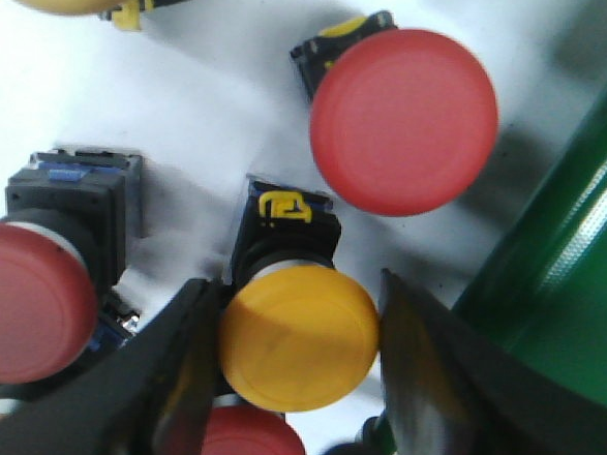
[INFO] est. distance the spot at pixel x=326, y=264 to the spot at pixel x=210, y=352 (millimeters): 44
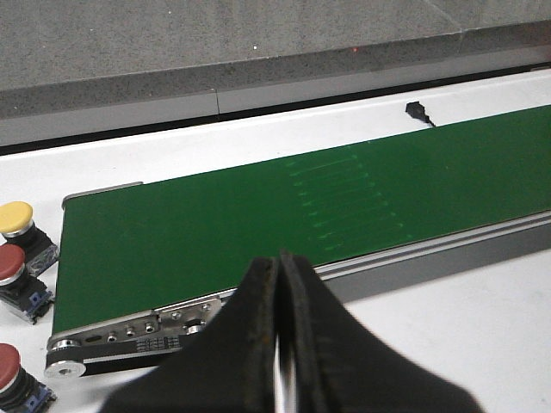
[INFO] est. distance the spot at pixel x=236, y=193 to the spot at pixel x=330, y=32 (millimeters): 329
